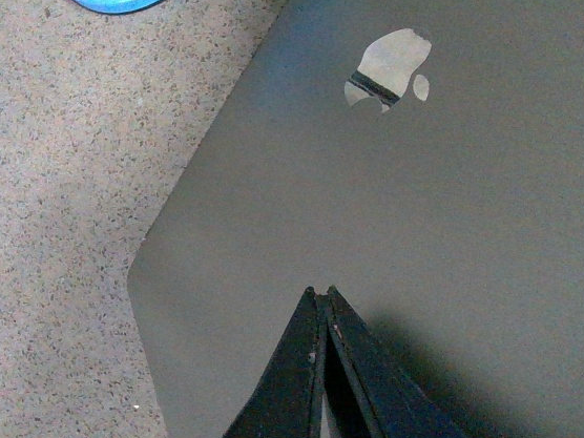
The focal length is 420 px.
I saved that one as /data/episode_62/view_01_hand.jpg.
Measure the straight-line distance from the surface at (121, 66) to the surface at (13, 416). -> They're about 232 mm apart.
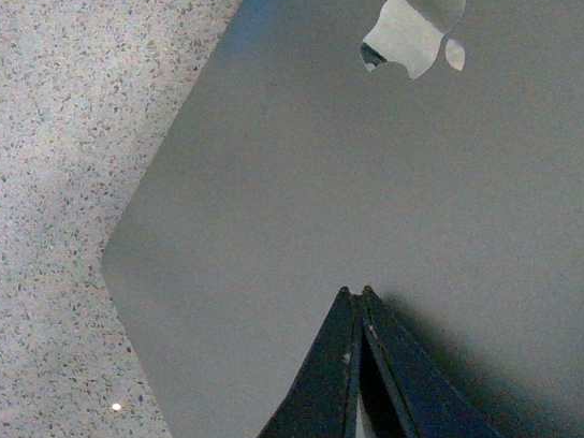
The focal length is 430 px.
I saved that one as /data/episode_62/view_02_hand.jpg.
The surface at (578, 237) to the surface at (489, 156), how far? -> Somewhere around 23 mm.
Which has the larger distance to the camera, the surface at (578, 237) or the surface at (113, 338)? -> Looks like the surface at (113, 338).
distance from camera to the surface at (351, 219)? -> I'd say 107 mm.
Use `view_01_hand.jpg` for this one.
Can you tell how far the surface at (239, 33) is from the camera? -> 231 mm, roughly.
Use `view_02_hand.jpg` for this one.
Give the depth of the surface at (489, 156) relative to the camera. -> It's about 86 mm away.
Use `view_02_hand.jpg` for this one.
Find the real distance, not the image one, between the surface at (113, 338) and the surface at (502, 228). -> It's about 201 mm.
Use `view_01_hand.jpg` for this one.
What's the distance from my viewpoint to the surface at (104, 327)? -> It's about 244 mm away.
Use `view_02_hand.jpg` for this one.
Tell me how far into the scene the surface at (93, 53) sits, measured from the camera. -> About 234 mm from the camera.
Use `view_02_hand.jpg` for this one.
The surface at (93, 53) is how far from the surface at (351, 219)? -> It comes to 198 mm.
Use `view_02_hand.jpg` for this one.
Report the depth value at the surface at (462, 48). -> The depth is 92 mm.
